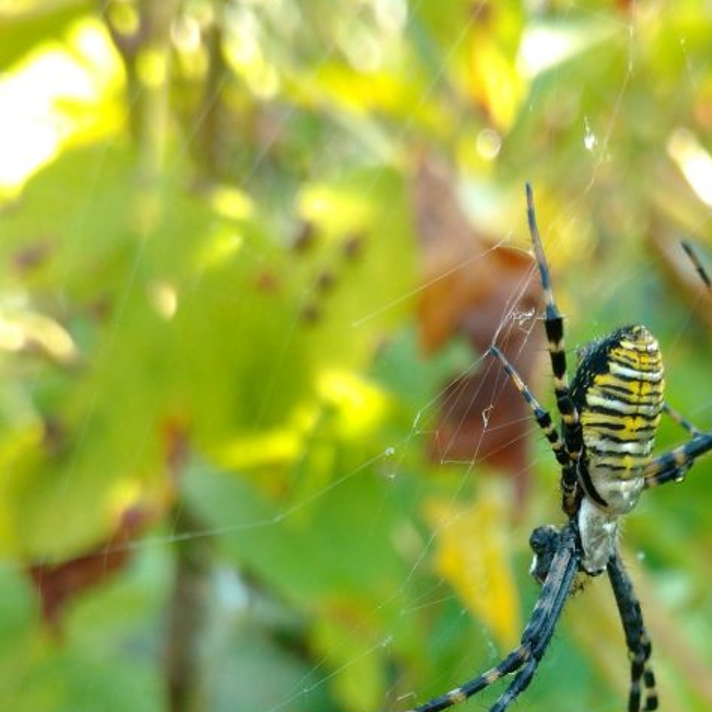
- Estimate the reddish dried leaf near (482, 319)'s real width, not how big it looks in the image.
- 13 millimeters.
